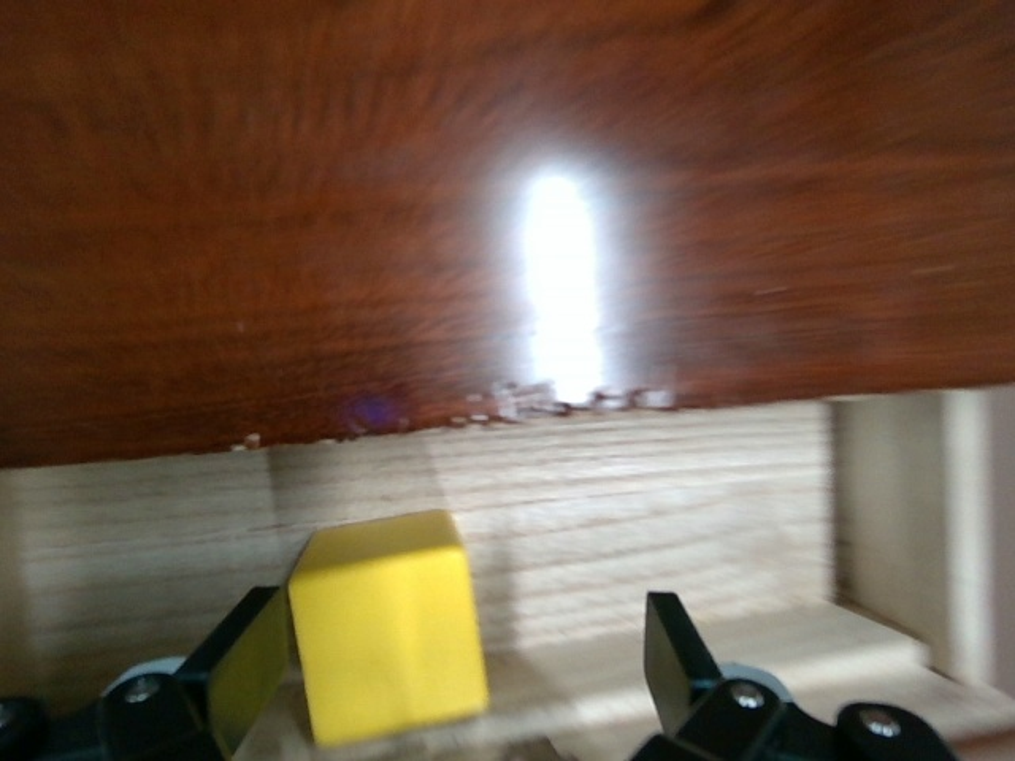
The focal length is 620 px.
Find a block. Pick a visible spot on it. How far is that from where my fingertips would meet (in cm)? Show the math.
Where the fingertips would meet: at (471, 606), depth ~ 16.4 cm
Block: at (389, 628), depth ~ 17.2 cm
Forward = object depth - fingertip depth = 17.2 - 16.4 = 0.8 cm
Right of the fingertips ~ -2.4 cm
Down from the fingertips ~ 1.0 cm
Straight-line distance = sqrt(forward**2 + right**2 + down**2) = sqrt(0.8**2 + (-2.4)**2 + 1.0**2) = 2.7 cm
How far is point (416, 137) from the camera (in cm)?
13.8
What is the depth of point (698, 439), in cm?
25.0
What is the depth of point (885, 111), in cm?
16.0
